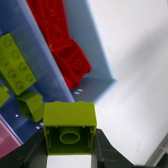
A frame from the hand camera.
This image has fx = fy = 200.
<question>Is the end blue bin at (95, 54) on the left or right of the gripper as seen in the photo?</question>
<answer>I'm going with right.</answer>
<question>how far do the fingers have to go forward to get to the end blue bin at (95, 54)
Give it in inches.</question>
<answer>The end blue bin at (95, 54) is 5.5 in ahead.</answer>
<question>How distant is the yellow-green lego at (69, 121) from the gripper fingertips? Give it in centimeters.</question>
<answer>I estimate 2.9 cm.</answer>
